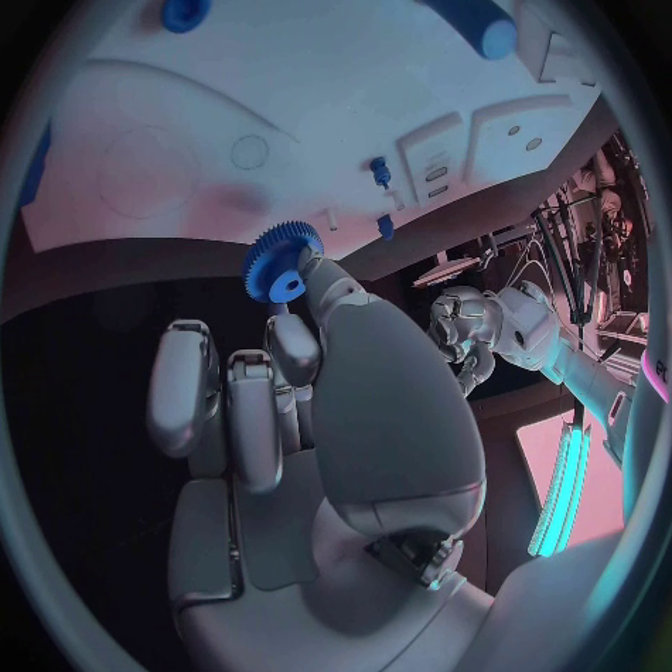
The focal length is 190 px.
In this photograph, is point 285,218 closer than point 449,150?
No

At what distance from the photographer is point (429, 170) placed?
14.0cm

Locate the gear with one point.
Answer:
(285, 265)

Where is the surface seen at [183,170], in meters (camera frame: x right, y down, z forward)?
(-0.087, -0.077, 0.071)

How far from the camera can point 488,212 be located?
29.5 centimetres

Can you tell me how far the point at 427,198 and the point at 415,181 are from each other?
0.05m

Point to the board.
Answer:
(279, 96)

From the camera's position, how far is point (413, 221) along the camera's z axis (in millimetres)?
277

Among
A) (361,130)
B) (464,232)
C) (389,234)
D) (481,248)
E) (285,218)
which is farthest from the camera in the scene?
(481,248)

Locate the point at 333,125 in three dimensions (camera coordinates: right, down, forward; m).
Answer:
(-0.001, -0.102, 0.088)

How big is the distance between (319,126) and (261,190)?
0.06 meters

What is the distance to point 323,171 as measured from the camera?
12.7cm

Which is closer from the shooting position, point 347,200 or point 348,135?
point 348,135

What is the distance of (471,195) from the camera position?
8.53 inches

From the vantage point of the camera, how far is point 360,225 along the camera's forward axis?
0.24 metres

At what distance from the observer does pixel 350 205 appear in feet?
0.61

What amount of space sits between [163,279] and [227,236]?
0.344 feet

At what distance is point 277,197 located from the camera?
136 millimetres

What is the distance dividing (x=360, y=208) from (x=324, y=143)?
10.4 centimetres
